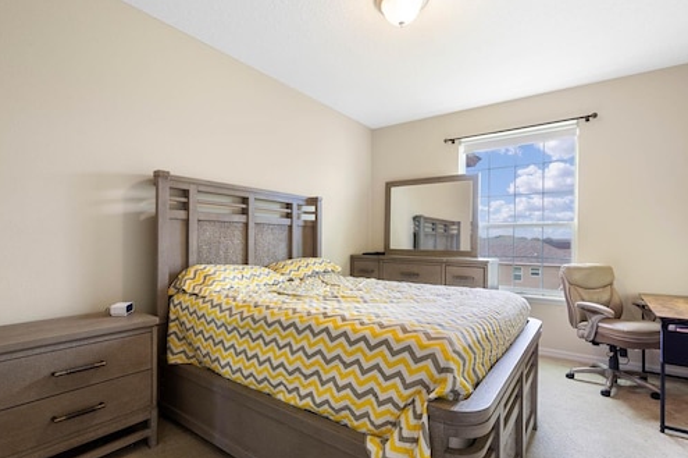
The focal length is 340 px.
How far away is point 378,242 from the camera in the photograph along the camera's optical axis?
4787 mm

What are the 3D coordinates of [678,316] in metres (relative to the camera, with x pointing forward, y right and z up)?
(2.18, 2.15, -0.56)

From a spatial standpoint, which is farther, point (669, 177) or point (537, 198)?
point (537, 198)

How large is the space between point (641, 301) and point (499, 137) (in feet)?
7.01

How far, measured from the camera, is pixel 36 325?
179 cm

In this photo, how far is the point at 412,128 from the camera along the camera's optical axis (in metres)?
4.54

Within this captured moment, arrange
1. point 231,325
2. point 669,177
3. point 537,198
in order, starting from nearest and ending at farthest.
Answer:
point 231,325 → point 669,177 → point 537,198

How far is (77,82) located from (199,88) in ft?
2.76

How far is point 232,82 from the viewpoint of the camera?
2977mm

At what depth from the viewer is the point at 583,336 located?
9.40 ft

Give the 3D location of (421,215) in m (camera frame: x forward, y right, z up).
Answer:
(4.37, 1.00, 0.18)

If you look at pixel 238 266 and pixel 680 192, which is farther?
pixel 680 192

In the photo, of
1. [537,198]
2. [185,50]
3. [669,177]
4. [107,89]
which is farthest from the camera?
[537,198]

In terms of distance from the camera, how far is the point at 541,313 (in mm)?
3683

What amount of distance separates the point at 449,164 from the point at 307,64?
2.13 m

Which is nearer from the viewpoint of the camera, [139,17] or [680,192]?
[139,17]

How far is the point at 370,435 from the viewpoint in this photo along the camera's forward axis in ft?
4.20

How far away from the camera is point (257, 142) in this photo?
3.20 meters

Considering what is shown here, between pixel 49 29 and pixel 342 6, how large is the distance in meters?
1.78

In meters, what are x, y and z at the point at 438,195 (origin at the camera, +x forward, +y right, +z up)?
(4.26, 1.19, 0.42)

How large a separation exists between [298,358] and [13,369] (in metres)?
1.26

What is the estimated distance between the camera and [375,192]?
15.8 ft

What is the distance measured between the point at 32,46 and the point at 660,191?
4914 mm
